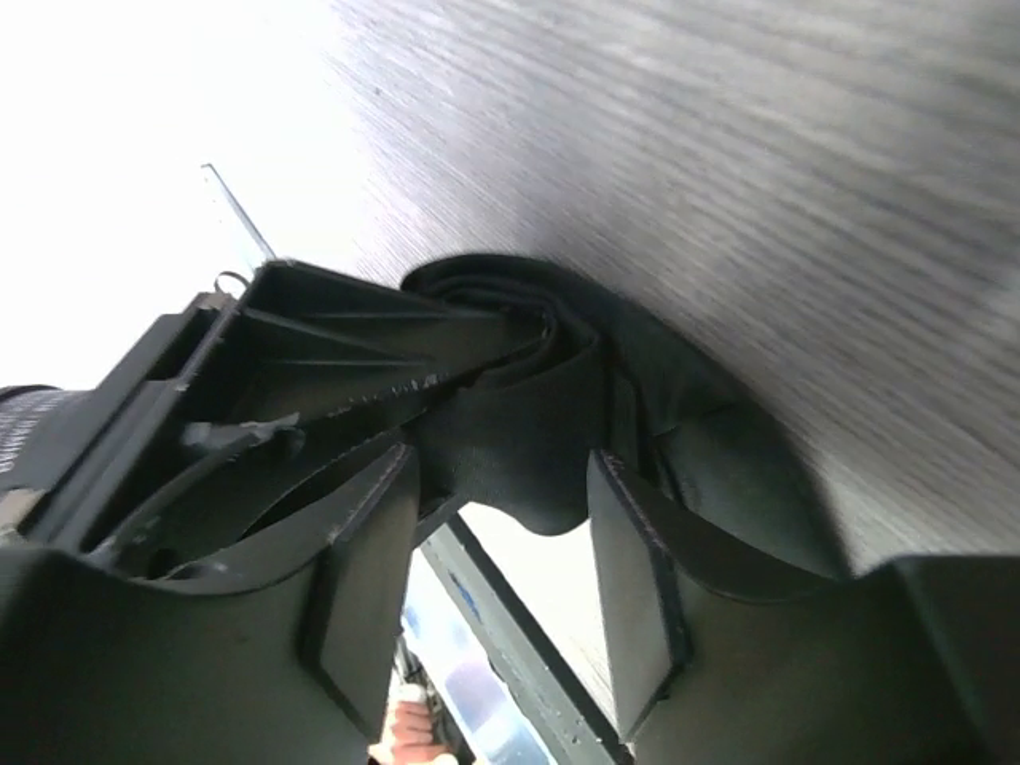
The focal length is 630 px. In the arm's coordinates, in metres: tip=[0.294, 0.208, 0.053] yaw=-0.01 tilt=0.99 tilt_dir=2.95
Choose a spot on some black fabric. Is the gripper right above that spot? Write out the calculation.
Black fabric: pixel (614, 381)
Where the gripper would land: (593, 411)
Error right in the picture ≈ -0.003 m
Error up in the picture ≈ 0.004 m
Picture right, in the arm's axes = (cos(yaw), sin(yaw)) = (cos(-0.01), sin(-0.01)) = (1.000, -0.010)
Picture up, in the arm's axes = (-sin(yaw), cos(yaw)) = (0.010, 1.000)
Move = error right · picture right + error up · picture up = -0.003 · (1.000, -0.010) + 0.004 · (0.010, 1.000) = (-0.003, 0.004) m
Goal = tip + move = (0.294, 0.208) + (-0.003, 0.004) = (0.291, 0.212) m
Distance to move = √((-0.003)² + 0.004²) = 0.005 m
Lined up (within 0.02 m)? 0.005 < 0.02, so yes
